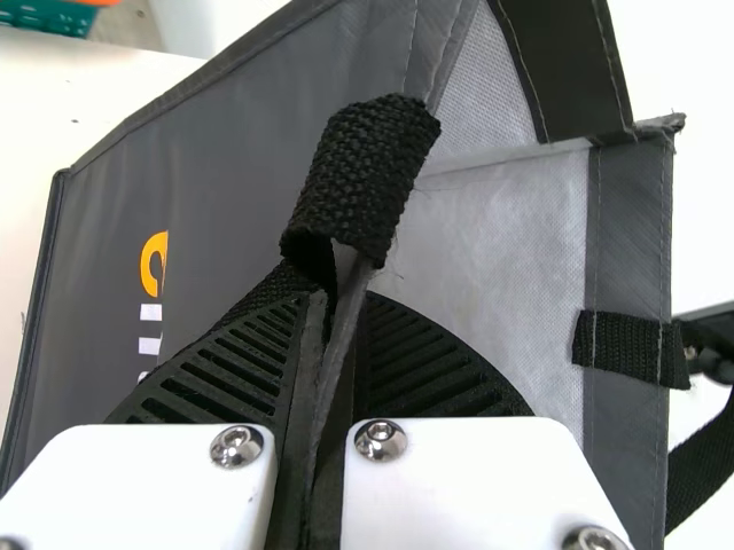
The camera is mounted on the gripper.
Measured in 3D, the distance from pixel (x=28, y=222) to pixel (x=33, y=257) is four centimetres.
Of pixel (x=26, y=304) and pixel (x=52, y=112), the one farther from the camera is pixel (x=52, y=112).
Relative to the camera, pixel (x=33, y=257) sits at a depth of forty-six centimetres.
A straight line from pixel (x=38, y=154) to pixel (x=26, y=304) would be seventeen centimetres long.
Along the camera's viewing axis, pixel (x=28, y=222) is forty-seven centimetres out.
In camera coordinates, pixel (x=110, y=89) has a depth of fifty-eight centimetres.
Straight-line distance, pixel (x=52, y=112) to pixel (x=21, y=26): twelve centimetres.
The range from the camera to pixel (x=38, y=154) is forty-nine centimetres.
